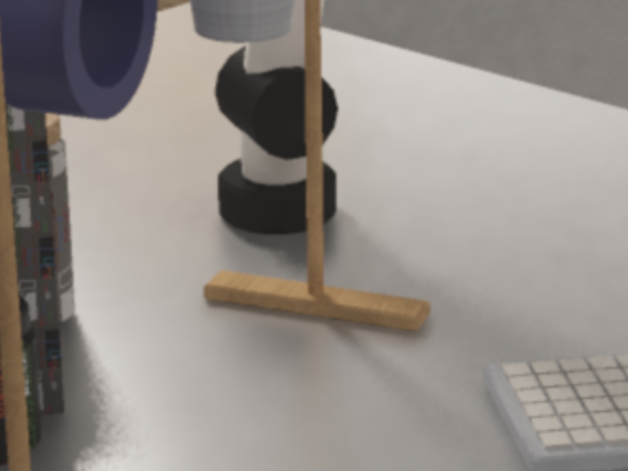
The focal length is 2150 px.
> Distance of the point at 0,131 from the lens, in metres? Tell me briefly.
That's 1.03 m.
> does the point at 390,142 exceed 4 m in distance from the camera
no
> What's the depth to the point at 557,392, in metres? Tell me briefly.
It's 1.35 m away.
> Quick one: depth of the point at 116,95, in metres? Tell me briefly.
Approximately 1.16 m.
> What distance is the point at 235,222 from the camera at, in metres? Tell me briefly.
Roughly 1.64 m.
